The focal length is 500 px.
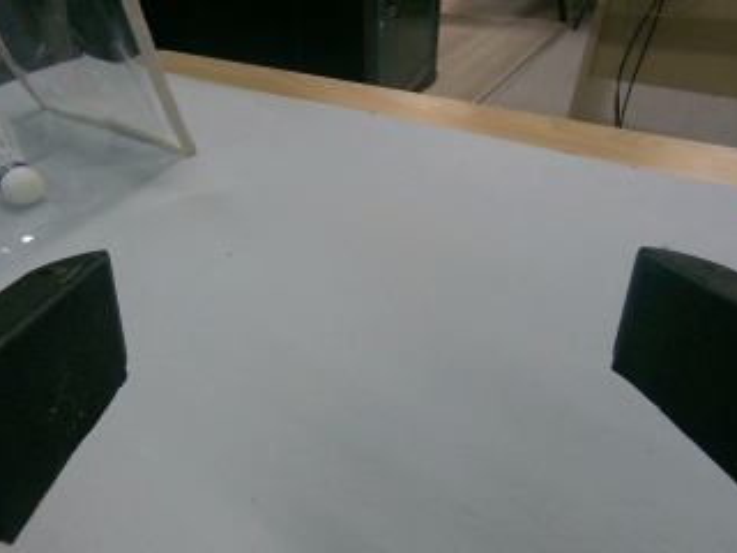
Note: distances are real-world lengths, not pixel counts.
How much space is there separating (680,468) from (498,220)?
160 millimetres

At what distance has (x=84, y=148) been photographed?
0.390 m

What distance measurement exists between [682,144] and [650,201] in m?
0.135

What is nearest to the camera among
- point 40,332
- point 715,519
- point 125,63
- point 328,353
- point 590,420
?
point 40,332

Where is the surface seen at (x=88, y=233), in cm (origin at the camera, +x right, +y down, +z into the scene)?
(-17.7, -2.7, 30.4)

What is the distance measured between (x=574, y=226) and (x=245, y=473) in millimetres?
224

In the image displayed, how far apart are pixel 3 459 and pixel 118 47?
13.71 inches

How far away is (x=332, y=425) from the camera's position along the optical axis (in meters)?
0.202

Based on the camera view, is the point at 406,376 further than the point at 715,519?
Yes

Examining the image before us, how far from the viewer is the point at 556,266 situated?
0.891 feet

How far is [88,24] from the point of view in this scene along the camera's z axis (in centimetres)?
32.9

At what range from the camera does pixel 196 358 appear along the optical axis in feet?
0.751

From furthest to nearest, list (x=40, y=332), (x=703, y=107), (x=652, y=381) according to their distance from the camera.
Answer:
(x=703, y=107) > (x=652, y=381) > (x=40, y=332)

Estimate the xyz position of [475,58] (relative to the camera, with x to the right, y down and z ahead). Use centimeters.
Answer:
(52.5, -107.9, 251.6)

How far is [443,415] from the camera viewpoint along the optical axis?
205mm

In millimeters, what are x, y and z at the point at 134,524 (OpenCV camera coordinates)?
(-84, 89, 172)

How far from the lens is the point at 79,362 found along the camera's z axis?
0.242ft

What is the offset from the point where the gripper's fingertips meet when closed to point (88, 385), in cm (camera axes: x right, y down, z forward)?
(-4.5, 1.1, -3.7)

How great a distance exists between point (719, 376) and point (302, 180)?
29.5 cm

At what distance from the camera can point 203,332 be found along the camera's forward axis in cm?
24.0

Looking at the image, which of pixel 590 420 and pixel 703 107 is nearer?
pixel 590 420

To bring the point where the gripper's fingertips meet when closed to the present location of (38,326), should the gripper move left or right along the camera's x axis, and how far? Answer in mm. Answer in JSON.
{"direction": "left", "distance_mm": 45}

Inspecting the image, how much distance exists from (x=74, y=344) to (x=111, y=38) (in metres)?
0.333

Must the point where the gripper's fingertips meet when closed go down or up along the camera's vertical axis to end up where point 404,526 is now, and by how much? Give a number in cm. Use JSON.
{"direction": "down", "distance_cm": 7.9}

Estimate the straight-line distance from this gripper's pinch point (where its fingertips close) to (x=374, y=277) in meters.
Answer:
0.156

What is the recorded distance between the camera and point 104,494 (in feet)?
0.592

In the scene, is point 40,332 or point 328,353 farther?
point 328,353
